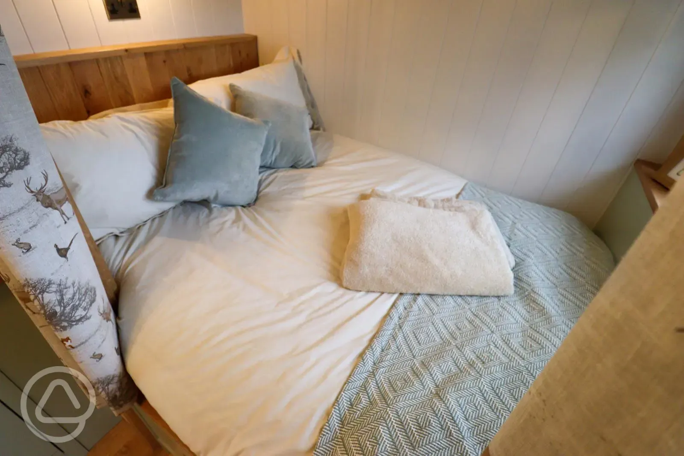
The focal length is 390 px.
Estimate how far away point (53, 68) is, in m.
1.36
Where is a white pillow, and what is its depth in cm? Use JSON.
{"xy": [113, 166], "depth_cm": 122.4}
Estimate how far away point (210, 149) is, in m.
1.34
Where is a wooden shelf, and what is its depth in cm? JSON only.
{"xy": [650, 183], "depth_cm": 132.6}
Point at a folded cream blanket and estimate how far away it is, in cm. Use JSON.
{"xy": [425, 248], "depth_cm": 119.8}
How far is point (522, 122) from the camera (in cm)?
161.4
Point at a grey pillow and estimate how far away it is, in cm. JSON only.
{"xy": [211, 152], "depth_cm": 134.0}
